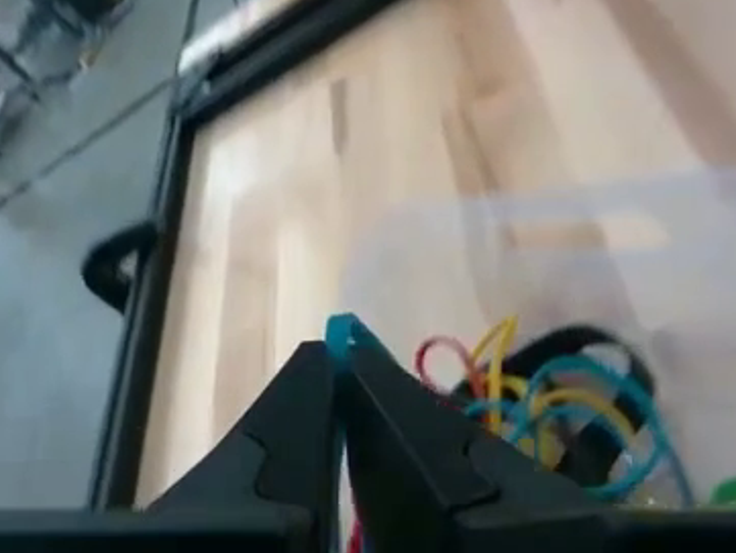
Give me the range from the camera to the surface at 13,129. I need it in millimetres.
Roughly 3843 mm.
The surface at 166,39: how much farther than the surface at 376,486? I need it in millimetres.
Roughly 3132 mm.
What distance is the surface at 337,407 from the camera at? I need it in millimetres.
Roughly 89 mm.
Estimate how far from the lens the surface at 35,21 is. I need it in millimetres.
Roughly 3870 mm.
I'd like the distance from the camera to the surface at 720,474. I need it in millimetres.
Roughly 223 mm.
Give the depth of the surface at 431,268 relative to the camera. I need it in millimetres.
Roughly 335 mm.
